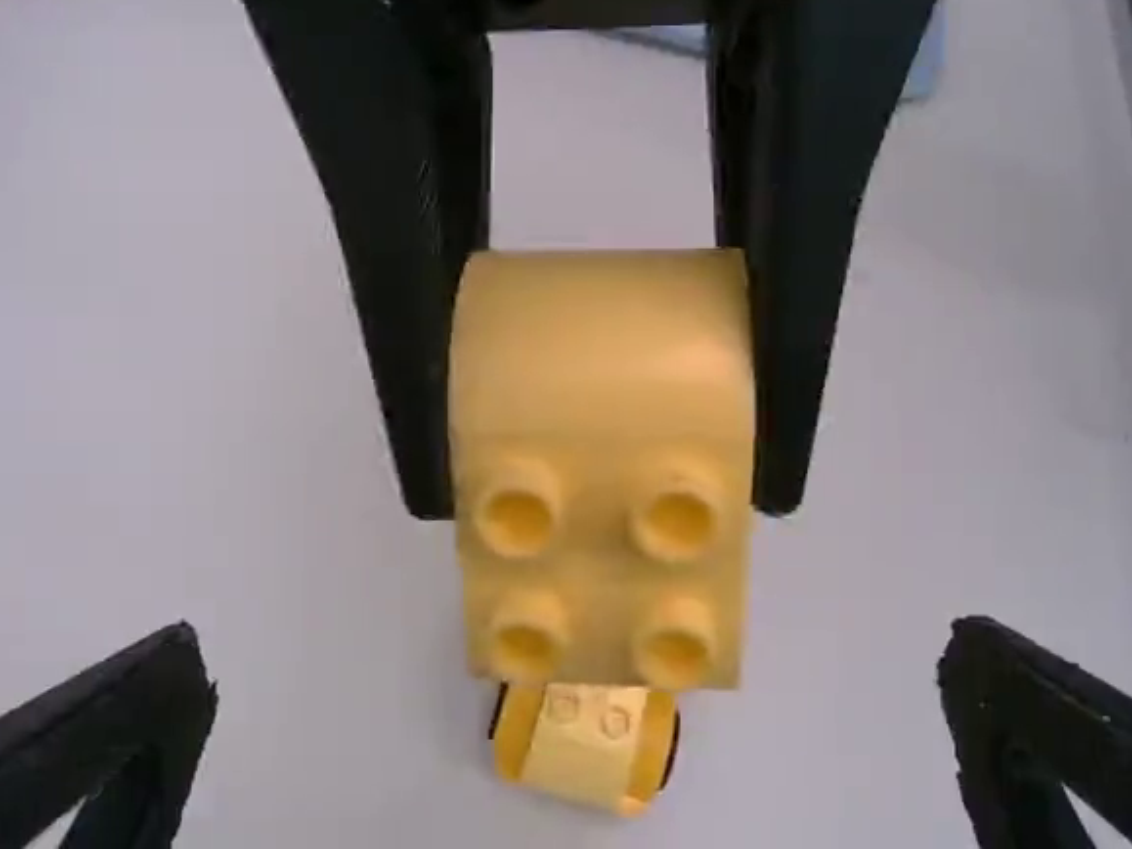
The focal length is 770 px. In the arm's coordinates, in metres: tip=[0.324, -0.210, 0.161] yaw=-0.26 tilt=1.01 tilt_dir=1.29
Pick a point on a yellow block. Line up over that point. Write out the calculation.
Yellow block: pixel (601, 368)
Where the gripper would land: (577, 664)
Gap right in the image ≈ 0.002 m
Gap up in the image ≈ 0.021 m
Image right, in the arm's axes = (cos(yaw), sin(yaw)) = (cos(-0.26), sin(-0.26)) = (0.966, -0.257)
Image up, in the arm's axes = (-sin(yaw), cos(yaw)) = (0.257, 0.966)
Move = gap right · image right + gap up · image up = 0.002 · (0.966, -0.257) + 0.021 · (0.257, 0.966) = (0.007, 0.020) m
New position = tip + move = (0.324, -0.210) + (0.007, 0.020) = (0.331, -0.190) m
Distance to move = √(0.007² + 0.020²) = 0.021 m
Lined up before the move (within 0.02 m)? 0.021 ≥ 0.02, so no
